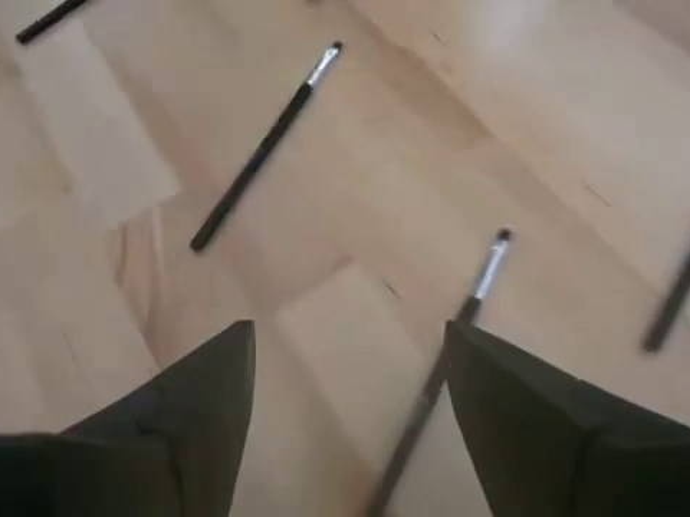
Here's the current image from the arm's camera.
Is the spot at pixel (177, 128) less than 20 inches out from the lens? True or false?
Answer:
true
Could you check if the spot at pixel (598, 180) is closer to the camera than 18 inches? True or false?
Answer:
true
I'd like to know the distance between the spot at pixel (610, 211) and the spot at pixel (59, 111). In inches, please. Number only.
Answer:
11.0
